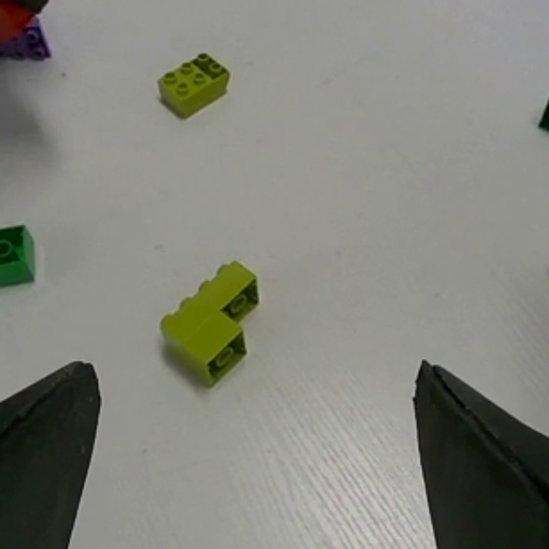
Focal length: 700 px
If a divider is placed between the lime stepped brick at (199, 83) and the small dark green cube at (4, 261), on which side of it in the image does the lime stepped brick at (199, 83) end up, left or right?
right
Rotate the picture so its right edge becomes the top. Is the small dark green cube at (4, 261) now above or below the lime stepped brick at (199, 83)?
below
